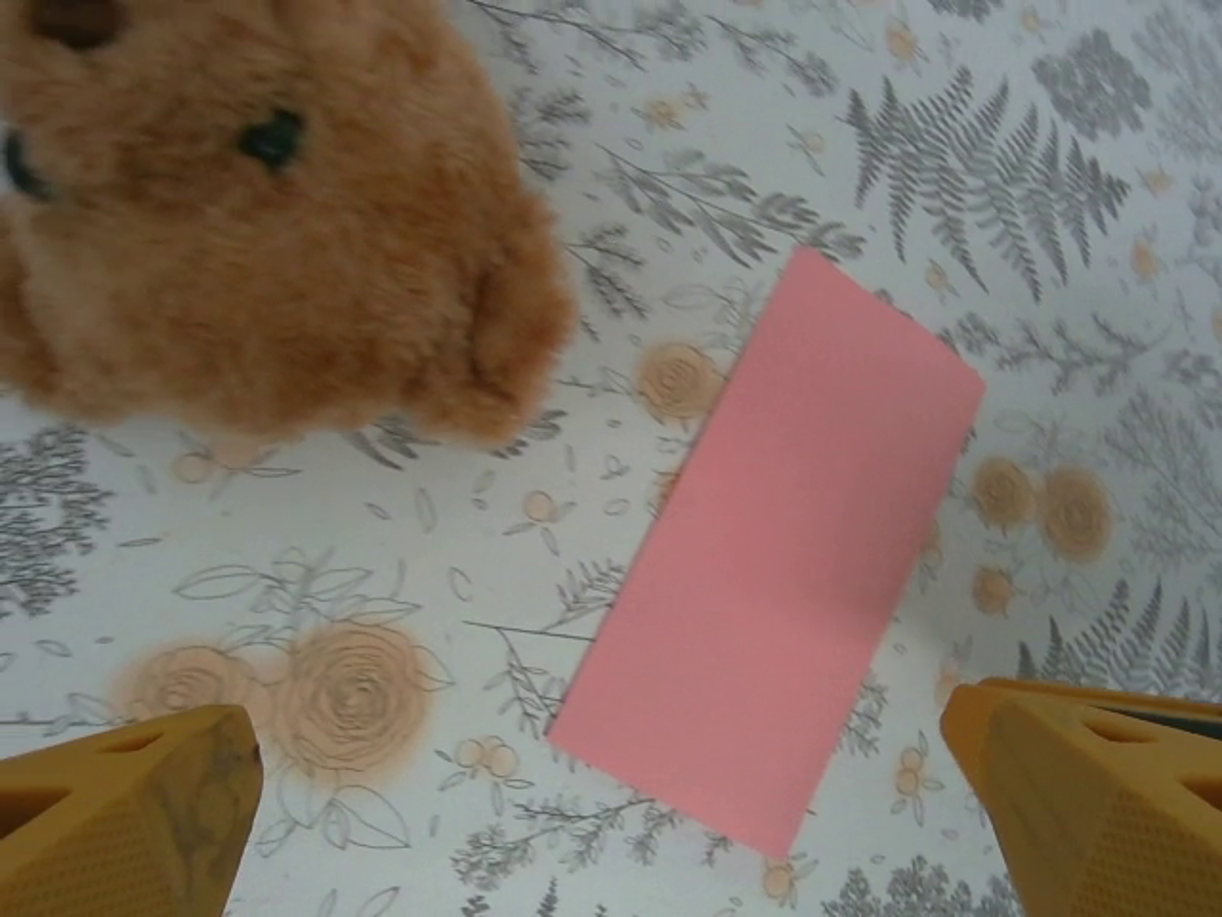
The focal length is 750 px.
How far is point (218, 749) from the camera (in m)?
0.086
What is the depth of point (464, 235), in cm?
16.4
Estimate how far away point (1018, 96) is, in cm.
33.0
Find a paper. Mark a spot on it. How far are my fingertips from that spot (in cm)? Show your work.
Where the fingertips would meet: pixel (618, 739), depth ≈ 9.3 cm
Paper: pixel (774, 574), depth ≈ 26.3 cm
Forward = object depth - fingertip depth = 26.3 - 9.3 = 17.0 cm
Right of the fingertips ≈ 5.8 cm
Down from the fingertips ≈ 0.5 cm
Distance = √(forward² + right² + down²) = √(17.0² + 5.8² + 0.5²) = 18.0 cm
